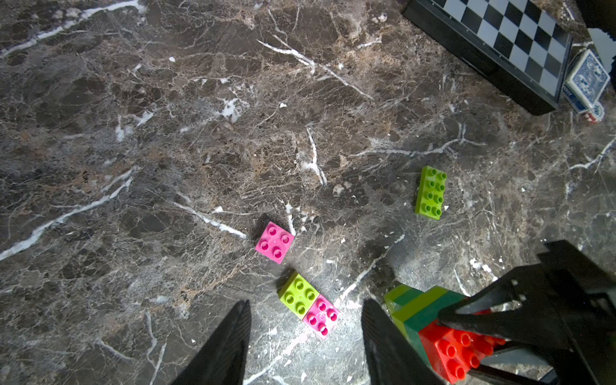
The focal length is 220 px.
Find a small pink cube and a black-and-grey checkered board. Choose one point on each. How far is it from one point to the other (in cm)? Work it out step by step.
Small pink cube: pixel (277, 238), depth ≈ 23.1 cm
Black-and-grey checkered board: pixel (514, 27), depth ≈ 34.1 cm
Difference across the image ≈ 46.3 cm
Depth difference = 34.1 - 23.1 = 11.0 cm
Distance = √(difference across the image² + depth difference²) = √(46.3² + 11.0²) = 47.6 cm
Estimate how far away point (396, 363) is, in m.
0.06
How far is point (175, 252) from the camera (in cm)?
22.7
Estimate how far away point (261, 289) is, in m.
0.24
